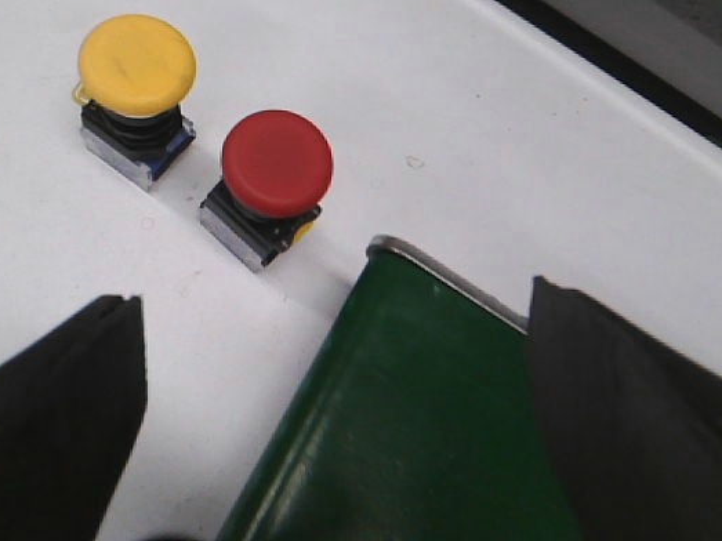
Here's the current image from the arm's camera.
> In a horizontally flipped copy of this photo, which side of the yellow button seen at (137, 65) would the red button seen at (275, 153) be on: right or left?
Left
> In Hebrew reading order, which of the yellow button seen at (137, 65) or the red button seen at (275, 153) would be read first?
The red button
